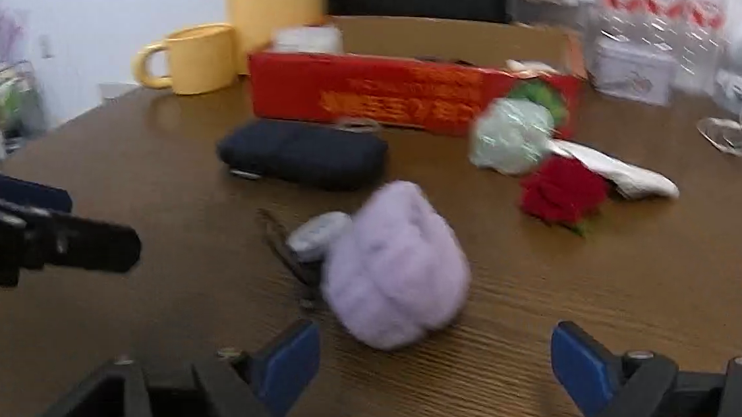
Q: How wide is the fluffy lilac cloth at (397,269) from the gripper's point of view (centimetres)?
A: About 6.7 cm.
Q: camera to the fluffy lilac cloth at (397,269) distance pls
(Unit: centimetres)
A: 20.8 cm.
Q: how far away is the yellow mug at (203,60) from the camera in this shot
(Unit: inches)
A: 21.1 in from the camera.
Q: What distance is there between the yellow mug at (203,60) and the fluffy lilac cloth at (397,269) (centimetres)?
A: About 47.4 cm, straight-line.
